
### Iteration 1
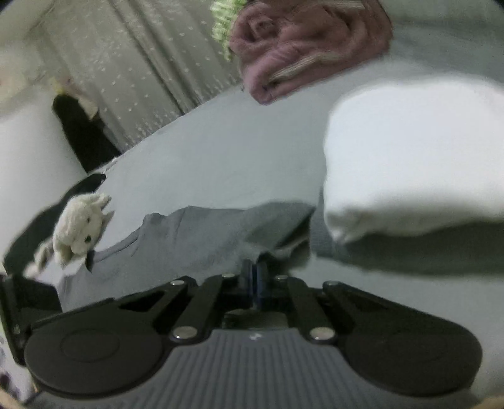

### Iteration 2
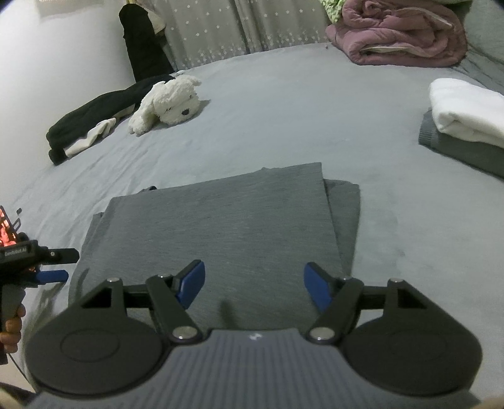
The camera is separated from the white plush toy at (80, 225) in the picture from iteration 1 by 17 inches.
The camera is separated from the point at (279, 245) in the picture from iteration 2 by 8 inches.
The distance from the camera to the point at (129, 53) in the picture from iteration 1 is 61 inches.
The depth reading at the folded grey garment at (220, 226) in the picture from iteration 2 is 9 inches.
